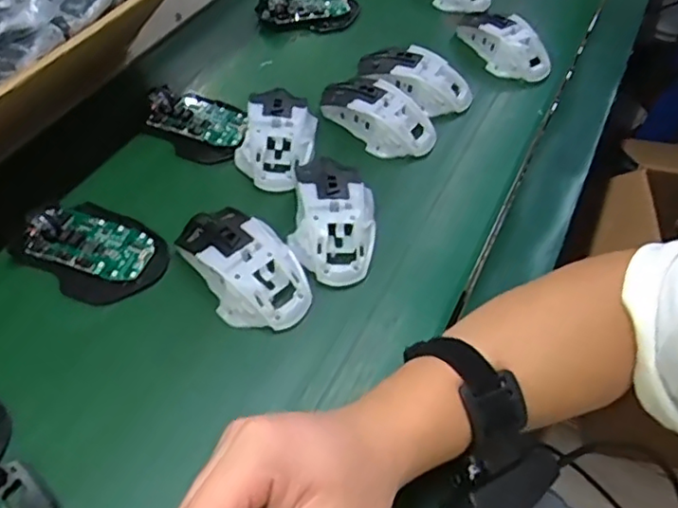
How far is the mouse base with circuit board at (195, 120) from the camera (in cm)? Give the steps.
Edge pixels: (148, 114), (242, 141)
Actual span: about 9.0 cm
Span in the image = sqrt((242 - 148)^2 + (141 - 114)^2) = 98 px
Focal length: about 600 px
Distance = focal length * actual span / span in the image = 600 * 9.0 / 98 = 55.1 cm
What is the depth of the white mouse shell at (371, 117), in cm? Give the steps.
Edge pixels: (331, 83), (421, 157)
Actual span: about 10.8 cm
Span in the image = sqrt((421 - 331)^2 + (157 - 83)^2) = 117 px
Distance = focal length * actual span / span in the image = 600 * 10.8 / 117 = 55.4 cm
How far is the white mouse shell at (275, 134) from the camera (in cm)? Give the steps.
Edge pixels: (275, 88), (275, 193)
Actual span: about 9.2 cm
Span in the image = 193 - 88 = 105 px
Distance = focal length * actual span / span in the image = 600 * 9.2 / 105 = 52.6 cm
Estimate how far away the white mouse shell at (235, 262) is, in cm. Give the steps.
Edge pixels: (208, 213), (284, 330)
Actual span: about 10.3 cm
Span in the image = sqrt((284 - 208)^2 + (330 - 213)^2) = 140 px
Distance = focal length * actual span / span in the image = 600 * 10.3 / 140 = 44.1 cm
